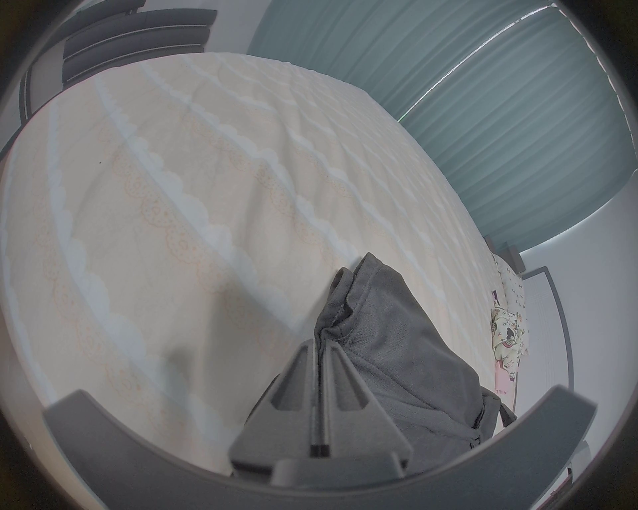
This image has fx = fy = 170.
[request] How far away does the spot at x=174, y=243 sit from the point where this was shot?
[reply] 8.3 centimeters
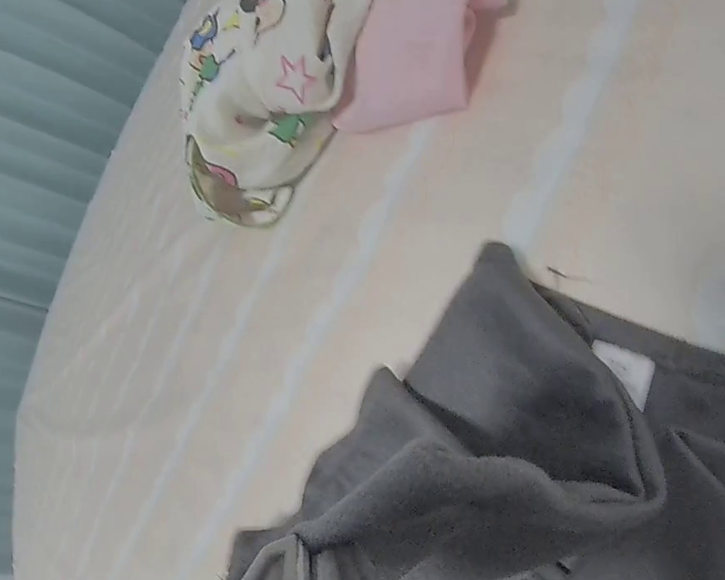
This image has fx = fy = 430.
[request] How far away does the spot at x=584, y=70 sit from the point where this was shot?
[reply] 16.8 centimeters
